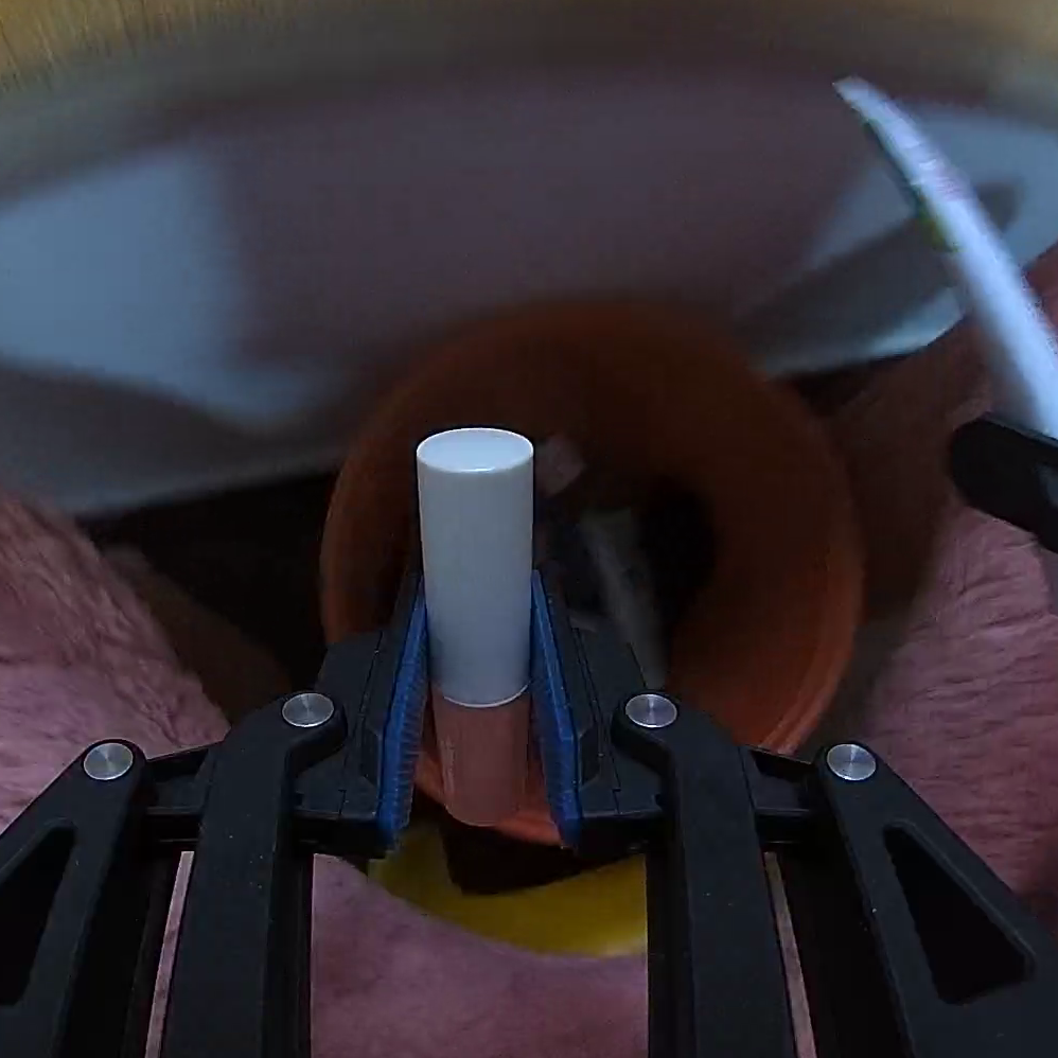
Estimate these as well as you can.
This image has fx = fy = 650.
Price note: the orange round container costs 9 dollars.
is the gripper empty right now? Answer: no, it's holding something
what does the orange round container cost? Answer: 9 dollars
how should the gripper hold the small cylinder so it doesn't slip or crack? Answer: gently but firmly, around its sides
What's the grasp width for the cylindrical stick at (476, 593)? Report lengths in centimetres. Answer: approximately 1.7 cm
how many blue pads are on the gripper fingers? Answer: two
